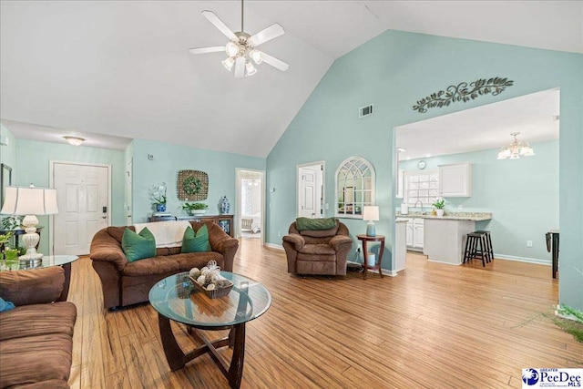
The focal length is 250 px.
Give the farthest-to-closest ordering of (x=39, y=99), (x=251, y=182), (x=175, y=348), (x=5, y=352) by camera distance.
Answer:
(x=251, y=182), (x=39, y=99), (x=175, y=348), (x=5, y=352)

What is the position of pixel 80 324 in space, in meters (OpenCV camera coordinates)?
(-2.13, 1.32, 2.48)

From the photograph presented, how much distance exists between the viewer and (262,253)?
19.4 feet

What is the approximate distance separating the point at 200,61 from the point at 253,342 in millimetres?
4236

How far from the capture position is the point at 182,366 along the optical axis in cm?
186

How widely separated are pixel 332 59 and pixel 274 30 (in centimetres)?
316

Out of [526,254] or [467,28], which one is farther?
[526,254]

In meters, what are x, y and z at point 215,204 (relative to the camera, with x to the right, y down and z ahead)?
(-1.93, 0.25, 6.23)

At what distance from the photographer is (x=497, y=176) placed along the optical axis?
5570 millimetres

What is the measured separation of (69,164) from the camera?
538 cm

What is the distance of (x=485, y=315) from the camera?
2744 mm

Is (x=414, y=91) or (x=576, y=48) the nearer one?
(x=576, y=48)

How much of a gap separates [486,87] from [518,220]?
368cm

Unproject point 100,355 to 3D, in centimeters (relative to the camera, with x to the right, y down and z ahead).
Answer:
(-156, 131, 200)

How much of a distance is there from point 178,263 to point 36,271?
1.35 metres

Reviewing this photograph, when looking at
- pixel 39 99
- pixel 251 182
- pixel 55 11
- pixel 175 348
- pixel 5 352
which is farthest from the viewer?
pixel 251 182

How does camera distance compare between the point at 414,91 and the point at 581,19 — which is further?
the point at 414,91

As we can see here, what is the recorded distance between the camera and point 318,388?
5.48 ft

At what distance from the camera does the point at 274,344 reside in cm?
219

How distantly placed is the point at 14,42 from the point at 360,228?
570cm

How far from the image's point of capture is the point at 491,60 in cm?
317

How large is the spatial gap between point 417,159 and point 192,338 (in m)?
6.86

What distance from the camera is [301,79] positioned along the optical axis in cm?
535
